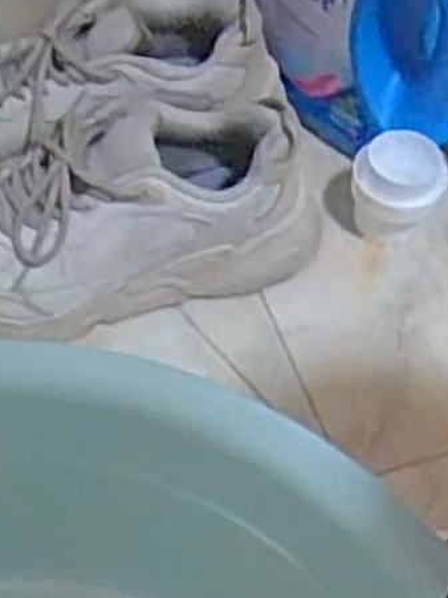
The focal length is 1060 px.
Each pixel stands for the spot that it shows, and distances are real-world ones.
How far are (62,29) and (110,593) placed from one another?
370 millimetres

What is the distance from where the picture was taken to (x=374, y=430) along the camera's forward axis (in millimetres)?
658

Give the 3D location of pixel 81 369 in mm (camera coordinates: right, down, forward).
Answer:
(-62, 31, 460)

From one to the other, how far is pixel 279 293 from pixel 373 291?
0.205 ft

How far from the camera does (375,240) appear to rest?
739mm

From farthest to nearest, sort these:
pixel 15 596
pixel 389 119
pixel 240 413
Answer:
1. pixel 389 119
2. pixel 15 596
3. pixel 240 413

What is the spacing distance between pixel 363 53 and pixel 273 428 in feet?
1.14

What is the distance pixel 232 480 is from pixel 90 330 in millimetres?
236

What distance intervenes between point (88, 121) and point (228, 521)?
29.8cm

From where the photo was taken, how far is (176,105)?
0.70m

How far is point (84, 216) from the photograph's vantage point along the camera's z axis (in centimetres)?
63.4

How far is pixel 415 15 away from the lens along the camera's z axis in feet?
2.26

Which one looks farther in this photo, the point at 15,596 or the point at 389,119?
the point at 389,119

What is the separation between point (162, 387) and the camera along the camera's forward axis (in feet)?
1.52

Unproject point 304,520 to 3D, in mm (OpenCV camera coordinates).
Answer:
(34, 94, 449)

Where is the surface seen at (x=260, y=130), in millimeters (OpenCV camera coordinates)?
(22, -104, 669)

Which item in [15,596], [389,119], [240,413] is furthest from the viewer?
[389,119]

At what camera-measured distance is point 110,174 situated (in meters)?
0.63

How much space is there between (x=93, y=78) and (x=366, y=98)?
19.0 centimetres

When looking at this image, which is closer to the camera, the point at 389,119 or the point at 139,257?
the point at 139,257

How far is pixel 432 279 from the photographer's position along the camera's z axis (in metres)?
0.72

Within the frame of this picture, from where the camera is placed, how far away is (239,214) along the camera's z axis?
65.7 centimetres

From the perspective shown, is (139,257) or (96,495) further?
(139,257)
